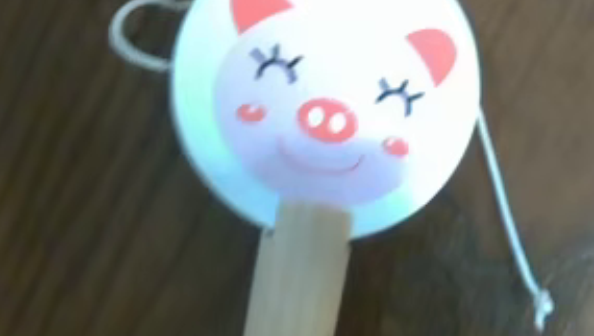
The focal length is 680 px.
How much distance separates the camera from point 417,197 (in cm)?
10.9

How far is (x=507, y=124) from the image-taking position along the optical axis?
118 millimetres

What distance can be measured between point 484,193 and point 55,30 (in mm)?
86

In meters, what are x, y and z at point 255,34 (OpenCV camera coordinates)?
(-0.006, -0.021, 0.107)

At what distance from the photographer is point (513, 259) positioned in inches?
4.60

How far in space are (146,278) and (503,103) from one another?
0.073 meters

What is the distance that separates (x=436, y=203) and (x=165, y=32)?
59mm

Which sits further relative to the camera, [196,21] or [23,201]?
[23,201]

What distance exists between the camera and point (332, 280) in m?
0.110

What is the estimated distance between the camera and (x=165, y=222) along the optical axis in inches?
5.04

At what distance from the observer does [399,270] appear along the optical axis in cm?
12.0

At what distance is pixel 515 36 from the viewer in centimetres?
11.8

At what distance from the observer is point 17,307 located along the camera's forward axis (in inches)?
5.22

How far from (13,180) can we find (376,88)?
73mm

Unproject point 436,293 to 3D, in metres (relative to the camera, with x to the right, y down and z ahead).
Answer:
(0.025, 0.022, 0.119)

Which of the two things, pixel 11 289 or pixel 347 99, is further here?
pixel 11 289

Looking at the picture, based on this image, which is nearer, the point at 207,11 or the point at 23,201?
the point at 207,11

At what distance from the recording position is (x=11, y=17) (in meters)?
0.135

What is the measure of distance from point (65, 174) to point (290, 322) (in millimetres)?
54

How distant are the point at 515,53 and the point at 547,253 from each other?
3.6 cm

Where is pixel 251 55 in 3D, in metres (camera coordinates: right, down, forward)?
(-0.007, -0.017, 0.107)
